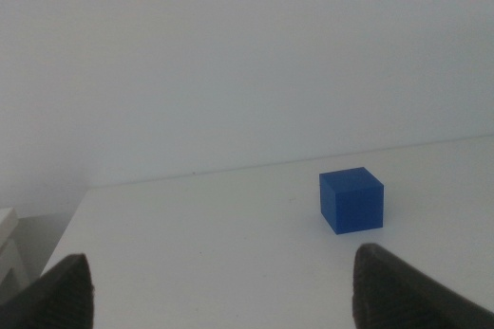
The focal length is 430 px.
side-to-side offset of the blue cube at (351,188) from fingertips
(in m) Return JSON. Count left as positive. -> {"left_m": -0.133}
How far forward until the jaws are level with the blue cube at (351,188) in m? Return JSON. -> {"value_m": 0.290}
